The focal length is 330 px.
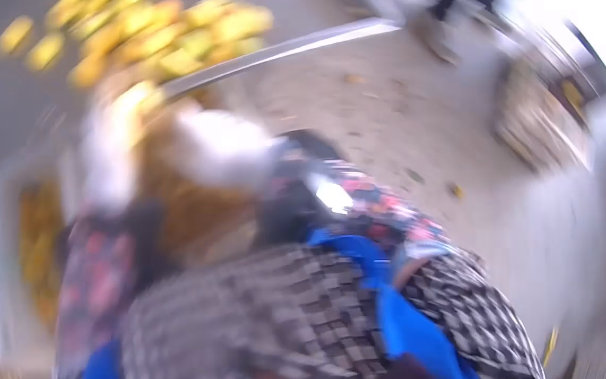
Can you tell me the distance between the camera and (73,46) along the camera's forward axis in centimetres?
43.9

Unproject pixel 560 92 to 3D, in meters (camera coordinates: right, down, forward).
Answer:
(0.995, -0.351, 0.914)

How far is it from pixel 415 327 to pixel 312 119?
823 mm

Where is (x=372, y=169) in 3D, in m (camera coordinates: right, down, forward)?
(0.214, -0.061, 0.980)

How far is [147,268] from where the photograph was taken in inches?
13.25

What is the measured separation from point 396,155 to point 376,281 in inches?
30.07

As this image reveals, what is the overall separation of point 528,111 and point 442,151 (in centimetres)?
40.9

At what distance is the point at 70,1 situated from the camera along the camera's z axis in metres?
0.44

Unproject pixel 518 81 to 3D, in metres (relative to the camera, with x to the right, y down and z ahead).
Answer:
(0.846, -0.401, 1.008)

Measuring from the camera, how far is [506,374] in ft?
0.52

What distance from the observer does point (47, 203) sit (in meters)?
0.71

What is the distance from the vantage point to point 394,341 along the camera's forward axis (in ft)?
0.66

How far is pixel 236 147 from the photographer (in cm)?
33.3

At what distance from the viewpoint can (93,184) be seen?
28.4 cm

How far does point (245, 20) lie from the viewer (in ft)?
1.61
